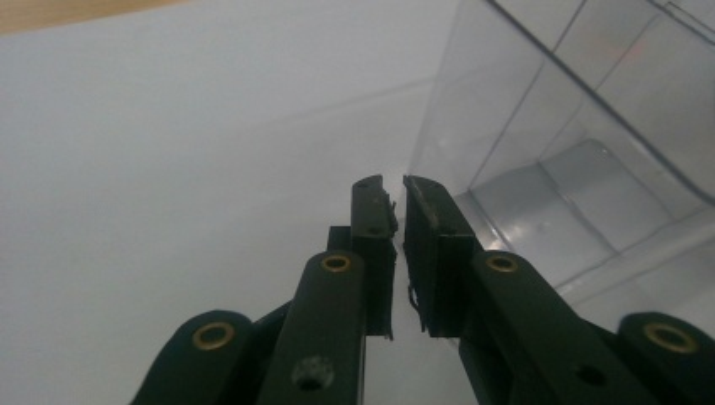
Q: Work out how far pixel column 621, row 166 is from the camera's viewpoint.
A: approximately 18.4 centimeters
Q: Need to know the nearer one: pixel column 199, row 279 or pixel column 361, row 275.
A: pixel column 361, row 275
Q: How far away from the viewer does pixel column 255, row 377 sit?
A: approximately 5.8 centimeters
